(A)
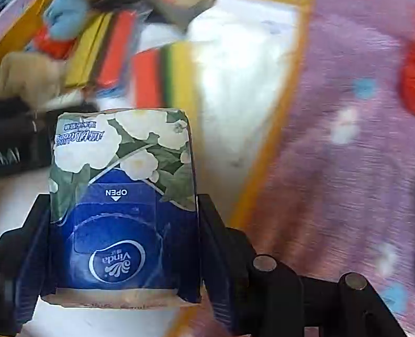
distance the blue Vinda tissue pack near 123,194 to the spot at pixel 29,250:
4 centimetres
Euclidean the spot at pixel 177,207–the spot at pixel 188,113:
9 centimetres
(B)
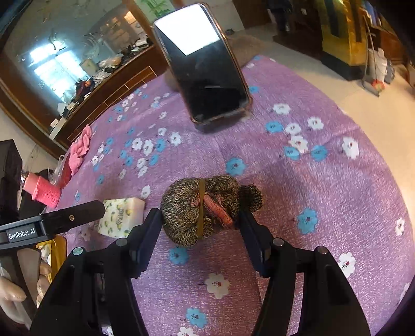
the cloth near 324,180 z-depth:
12 centimetres
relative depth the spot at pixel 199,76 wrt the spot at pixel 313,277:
12 centimetres
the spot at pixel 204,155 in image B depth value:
20 centimetres
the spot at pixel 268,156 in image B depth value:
16 centimetres
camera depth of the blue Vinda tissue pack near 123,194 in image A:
11 centimetres
